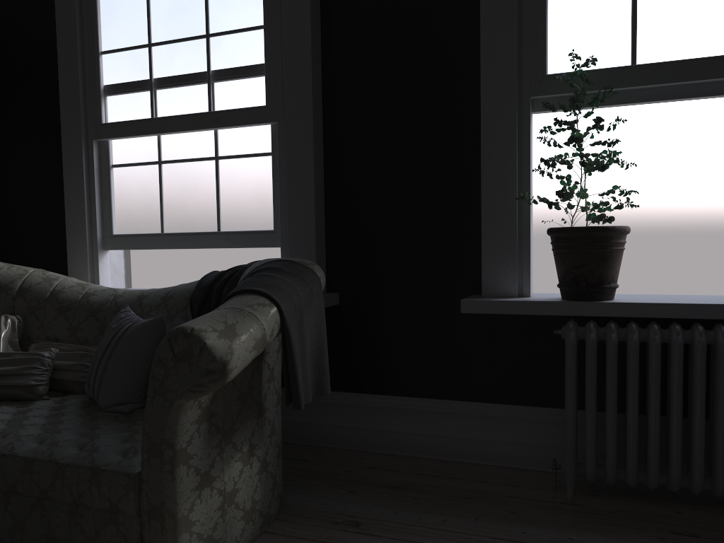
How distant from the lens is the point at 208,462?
224 cm

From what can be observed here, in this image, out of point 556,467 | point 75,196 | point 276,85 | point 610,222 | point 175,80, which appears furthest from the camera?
point 75,196

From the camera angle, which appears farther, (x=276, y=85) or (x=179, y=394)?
(x=276, y=85)

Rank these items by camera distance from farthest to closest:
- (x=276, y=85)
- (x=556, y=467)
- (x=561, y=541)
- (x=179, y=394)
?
(x=276, y=85) > (x=556, y=467) > (x=561, y=541) > (x=179, y=394)

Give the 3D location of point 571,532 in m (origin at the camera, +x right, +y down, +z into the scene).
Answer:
(0.86, 1.02, 2.56)

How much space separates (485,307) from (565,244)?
18.6 inches

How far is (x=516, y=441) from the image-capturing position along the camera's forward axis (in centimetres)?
331

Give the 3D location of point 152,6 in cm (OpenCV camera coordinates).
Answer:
(-130, -172, 388)

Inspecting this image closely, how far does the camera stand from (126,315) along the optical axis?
316 centimetres

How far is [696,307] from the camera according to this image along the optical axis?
272 cm

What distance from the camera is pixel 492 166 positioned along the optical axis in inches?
124

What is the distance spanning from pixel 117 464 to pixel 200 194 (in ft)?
6.80

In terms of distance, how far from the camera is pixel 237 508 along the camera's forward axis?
2404 millimetres

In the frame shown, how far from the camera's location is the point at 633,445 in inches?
109

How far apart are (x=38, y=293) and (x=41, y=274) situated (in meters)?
0.17

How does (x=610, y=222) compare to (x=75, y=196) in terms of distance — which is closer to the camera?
(x=610, y=222)

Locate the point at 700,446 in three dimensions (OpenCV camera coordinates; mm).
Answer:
(1438, 690, 2664)

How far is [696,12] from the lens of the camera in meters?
2.83

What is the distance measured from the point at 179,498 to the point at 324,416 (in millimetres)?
1655

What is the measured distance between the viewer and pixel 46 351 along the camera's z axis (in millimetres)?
3225

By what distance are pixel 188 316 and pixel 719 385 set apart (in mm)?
2456

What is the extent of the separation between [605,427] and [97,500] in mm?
2133
